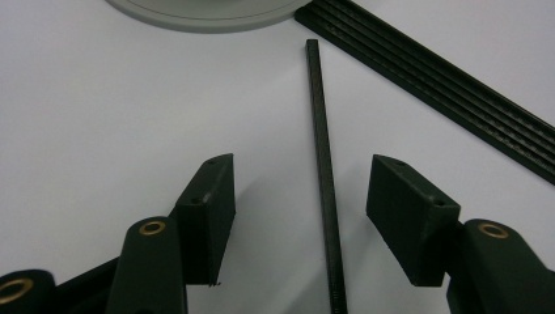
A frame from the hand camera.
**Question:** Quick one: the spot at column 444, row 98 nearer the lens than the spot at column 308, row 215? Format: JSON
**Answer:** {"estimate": false}

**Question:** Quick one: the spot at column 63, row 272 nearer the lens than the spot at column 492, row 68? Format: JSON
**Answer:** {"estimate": true}

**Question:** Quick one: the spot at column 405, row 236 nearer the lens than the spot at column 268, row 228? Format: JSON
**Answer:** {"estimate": true}

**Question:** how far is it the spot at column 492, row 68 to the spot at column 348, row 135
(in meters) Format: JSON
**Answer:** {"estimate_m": 0.096}

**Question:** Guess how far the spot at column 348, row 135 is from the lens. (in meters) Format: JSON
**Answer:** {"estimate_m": 0.127}

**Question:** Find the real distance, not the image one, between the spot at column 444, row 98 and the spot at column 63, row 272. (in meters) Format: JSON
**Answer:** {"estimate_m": 0.173}

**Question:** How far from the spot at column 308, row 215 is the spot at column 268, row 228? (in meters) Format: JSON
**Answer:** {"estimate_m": 0.016}

